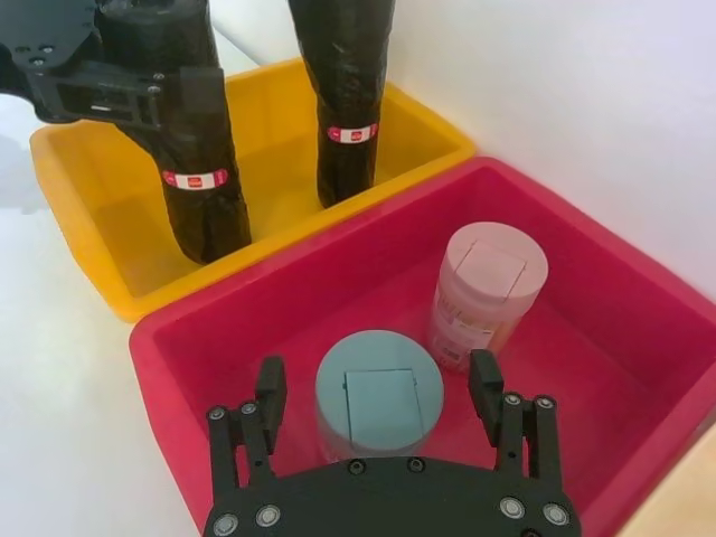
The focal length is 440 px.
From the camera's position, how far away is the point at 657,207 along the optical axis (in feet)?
0.741

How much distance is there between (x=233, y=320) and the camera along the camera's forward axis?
22.0 centimetres

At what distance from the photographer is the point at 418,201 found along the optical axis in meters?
0.259

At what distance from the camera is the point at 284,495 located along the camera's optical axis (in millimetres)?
103

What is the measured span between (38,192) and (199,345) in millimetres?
229

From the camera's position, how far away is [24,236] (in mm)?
311

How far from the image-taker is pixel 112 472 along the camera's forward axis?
222mm

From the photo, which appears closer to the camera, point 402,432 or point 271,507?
point 271,507

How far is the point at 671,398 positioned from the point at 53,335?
0.339 m

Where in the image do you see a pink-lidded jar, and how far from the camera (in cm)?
[487,285], 20.1 cm

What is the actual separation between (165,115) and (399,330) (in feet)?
0.569

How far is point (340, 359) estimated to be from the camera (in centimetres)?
17.0

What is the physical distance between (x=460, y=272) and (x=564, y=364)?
0.360 ft

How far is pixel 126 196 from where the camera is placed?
1.093 feet

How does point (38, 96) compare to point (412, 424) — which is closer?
point (412, 424)

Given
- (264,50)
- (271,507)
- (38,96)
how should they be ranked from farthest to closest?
(264,50), (38,96), (271,507)

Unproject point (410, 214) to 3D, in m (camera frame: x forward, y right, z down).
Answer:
(0.260, 0.030, -0.032)

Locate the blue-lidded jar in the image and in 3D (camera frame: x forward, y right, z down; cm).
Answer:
[379, 404], at (16.0, 0.7, 4.9)

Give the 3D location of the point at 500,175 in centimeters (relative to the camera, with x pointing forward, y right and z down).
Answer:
(27.5, 8.8, -5.9)
